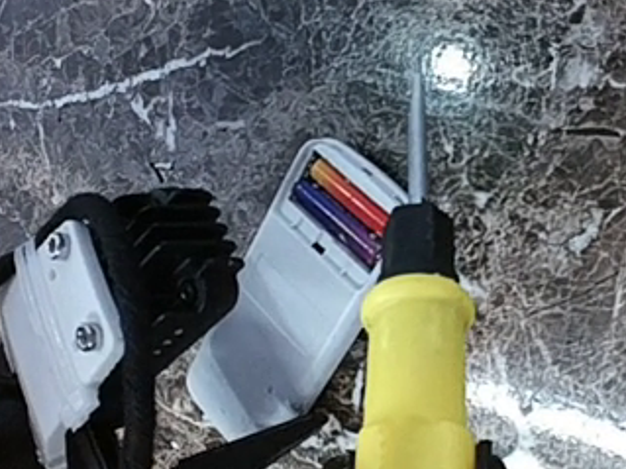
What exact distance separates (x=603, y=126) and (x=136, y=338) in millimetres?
145

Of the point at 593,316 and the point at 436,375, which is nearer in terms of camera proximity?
the point at 436,375

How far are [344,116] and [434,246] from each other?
0.144 meters

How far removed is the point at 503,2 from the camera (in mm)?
206

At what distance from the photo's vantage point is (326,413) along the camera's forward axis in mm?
264

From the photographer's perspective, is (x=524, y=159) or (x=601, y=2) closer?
(x=601, y=2)

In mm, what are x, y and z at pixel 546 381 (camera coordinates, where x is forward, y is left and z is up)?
(206, -74, -49)

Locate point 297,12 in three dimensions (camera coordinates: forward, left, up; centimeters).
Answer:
(26.1, 0.8, 8.9)

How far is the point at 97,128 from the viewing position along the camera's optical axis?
35.6 cm

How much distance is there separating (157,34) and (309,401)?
0.190 metres

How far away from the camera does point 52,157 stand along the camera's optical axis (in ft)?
1.281

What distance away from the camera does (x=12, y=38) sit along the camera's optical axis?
1.396ft

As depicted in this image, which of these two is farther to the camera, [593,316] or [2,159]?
[2,159]

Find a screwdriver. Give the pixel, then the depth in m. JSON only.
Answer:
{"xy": [415, 401], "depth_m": 0.093}

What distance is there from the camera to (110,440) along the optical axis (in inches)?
7.72

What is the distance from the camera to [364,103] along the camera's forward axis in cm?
24.4

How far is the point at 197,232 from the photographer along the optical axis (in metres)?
0.159

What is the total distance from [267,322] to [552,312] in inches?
4.24
